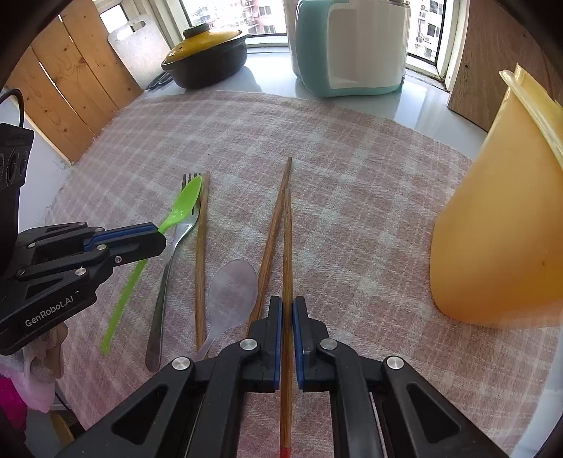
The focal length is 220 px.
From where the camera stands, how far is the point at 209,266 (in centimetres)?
16.2

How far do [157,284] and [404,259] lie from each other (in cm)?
20.1

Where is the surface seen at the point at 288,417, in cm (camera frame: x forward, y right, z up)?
(10.5, 0.3, -10.9)

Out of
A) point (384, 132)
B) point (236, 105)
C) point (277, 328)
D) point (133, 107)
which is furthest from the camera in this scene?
point (133, 107)

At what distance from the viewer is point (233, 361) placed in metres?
0.07

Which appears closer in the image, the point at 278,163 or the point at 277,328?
the point at 277,328

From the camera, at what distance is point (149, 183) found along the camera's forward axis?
8.36 inches

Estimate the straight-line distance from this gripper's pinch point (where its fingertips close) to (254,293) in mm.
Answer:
29

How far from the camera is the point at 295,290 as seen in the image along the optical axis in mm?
146

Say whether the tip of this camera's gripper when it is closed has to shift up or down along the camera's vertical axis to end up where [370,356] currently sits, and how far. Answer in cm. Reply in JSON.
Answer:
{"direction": "down", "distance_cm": 3.7}

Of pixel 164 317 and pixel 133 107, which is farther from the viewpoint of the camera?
pixel 133 107

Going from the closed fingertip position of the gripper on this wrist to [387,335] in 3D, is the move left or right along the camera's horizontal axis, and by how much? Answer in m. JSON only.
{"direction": "right", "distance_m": 0.069}

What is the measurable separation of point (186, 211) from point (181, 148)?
13.4 cm

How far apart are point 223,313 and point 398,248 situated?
136 mm

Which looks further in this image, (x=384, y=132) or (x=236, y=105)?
(x=236, y=105)

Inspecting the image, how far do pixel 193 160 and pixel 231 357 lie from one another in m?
0.21

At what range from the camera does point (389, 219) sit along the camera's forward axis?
15.4 cm

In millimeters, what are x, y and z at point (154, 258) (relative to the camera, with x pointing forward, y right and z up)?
(173, -118, -13)

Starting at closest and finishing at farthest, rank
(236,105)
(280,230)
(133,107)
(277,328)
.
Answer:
(277,328) < (280,230) < (236,105) < (133,107)

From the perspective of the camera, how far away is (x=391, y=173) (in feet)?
0.55

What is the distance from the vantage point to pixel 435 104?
21.0 centimetres

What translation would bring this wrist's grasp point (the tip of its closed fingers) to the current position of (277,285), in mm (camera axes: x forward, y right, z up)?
(20, -5, 8)

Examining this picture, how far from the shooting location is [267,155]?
195 mm

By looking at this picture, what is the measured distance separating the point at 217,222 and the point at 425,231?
6.77 inches

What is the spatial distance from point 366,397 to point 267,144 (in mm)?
214

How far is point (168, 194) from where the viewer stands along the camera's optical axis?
0.20 m

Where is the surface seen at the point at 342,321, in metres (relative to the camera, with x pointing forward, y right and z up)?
(0.133, 0.039, -0.051)
